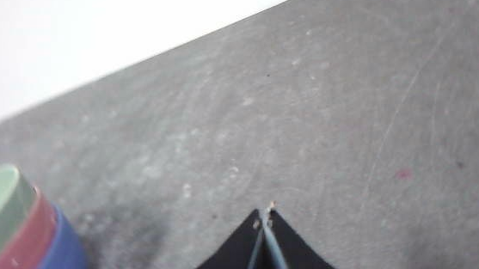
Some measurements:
[request] Should the gripper translate right or left in the image frame to increase separation from the green bowl at pixel (9, 196)?
[reply] right
[request] When the red bowl at pixel (13, 265) is moved to the green bowl at pixel (9, 196), is the motion up or down in the image?
[reply] up
[request] Left or right: which lateral move takes the gripper away from the red bowl at pixel (13, 265)?
[reply] right
